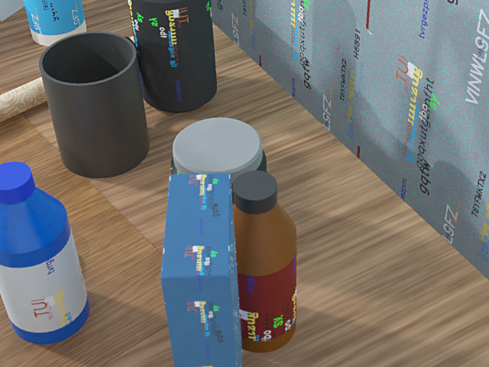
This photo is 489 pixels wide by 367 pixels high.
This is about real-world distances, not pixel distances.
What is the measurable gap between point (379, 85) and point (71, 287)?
43.6 centimetres

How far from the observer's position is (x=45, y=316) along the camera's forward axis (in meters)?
0.632

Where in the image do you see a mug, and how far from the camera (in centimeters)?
(98, 109), 74.5 centimeters

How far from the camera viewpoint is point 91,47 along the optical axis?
2.624 ft

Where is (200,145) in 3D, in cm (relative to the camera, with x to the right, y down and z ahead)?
(-3.6, -3.1, 68.1)

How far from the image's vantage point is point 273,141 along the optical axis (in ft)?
2.726

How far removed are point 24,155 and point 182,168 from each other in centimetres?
23.2

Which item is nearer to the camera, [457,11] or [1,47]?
[457,11]

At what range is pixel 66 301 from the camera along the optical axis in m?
0.635

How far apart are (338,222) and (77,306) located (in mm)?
241

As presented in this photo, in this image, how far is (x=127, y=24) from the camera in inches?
39.65

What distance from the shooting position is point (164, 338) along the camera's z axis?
2.148 ft

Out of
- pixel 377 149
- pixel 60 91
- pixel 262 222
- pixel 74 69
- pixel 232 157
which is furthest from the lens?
pixel 377 149

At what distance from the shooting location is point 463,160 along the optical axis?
0.825 m

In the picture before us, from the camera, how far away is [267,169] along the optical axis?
80.0cm

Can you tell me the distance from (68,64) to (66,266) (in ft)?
0.840

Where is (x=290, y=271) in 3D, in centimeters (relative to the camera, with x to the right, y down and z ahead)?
(3.3, 6.3, 59.7)

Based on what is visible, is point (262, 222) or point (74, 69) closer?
point (262, 222)
